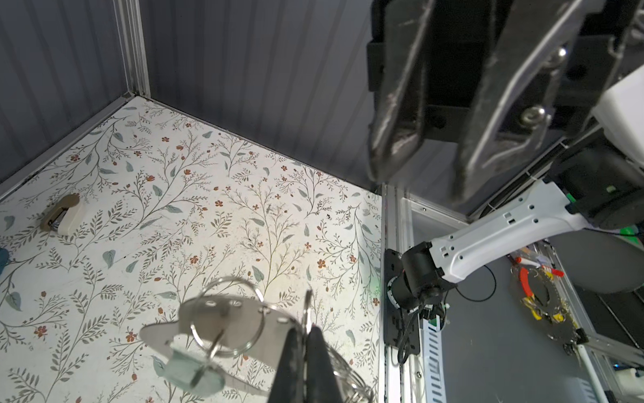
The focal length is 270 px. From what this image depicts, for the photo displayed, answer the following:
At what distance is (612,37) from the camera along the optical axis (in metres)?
0.11

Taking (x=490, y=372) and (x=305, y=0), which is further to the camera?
(x=490, y=372)

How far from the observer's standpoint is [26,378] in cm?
33.2

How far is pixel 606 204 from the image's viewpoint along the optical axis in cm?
34.6

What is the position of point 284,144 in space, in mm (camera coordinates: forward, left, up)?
(773, 109, 152)

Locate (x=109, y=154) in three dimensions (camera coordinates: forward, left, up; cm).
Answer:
(54.9, 45.5, 9.4)

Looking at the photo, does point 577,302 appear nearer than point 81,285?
No

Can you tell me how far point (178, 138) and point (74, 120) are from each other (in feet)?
0.71

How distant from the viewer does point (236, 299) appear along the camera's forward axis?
0.361ft

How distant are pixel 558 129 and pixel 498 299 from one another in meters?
0.68

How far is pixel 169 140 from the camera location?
0.63 m

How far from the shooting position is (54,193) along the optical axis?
464 mm

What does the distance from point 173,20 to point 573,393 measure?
114.0cm

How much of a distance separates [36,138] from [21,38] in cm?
17.4

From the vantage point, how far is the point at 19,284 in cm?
37.7

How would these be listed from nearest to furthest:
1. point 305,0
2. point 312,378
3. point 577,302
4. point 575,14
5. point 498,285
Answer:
point 312,378
point 575,14
point 305,0
point 498,285
point 577,302

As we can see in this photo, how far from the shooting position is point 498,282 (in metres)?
0.73
